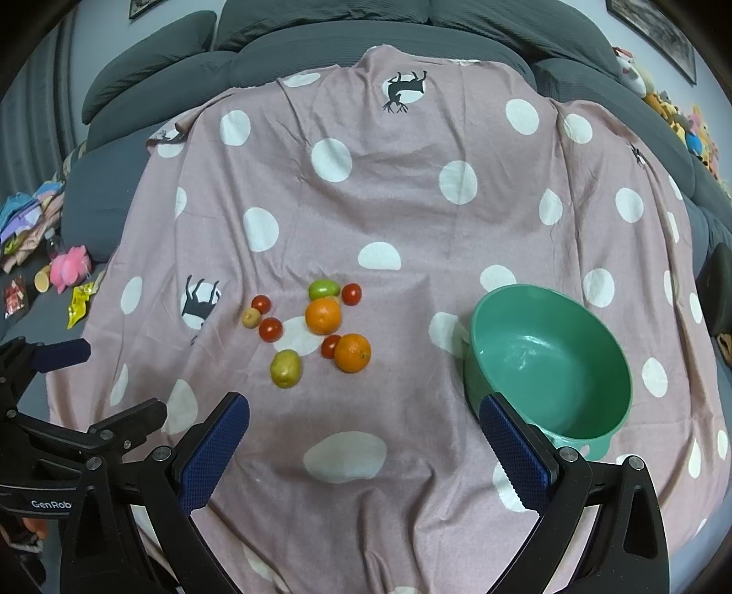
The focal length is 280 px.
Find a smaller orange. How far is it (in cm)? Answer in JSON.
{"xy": [352, 349], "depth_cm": 29.1}
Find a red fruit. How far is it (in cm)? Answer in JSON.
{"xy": [260, 302], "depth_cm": 37.2}
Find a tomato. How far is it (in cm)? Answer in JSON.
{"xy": [270, 328], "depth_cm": 33.4}
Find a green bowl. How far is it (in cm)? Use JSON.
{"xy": [540, 349], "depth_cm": 31.8}
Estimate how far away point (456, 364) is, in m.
0.277
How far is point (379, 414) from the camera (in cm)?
26.4
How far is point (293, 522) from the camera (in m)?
0.178
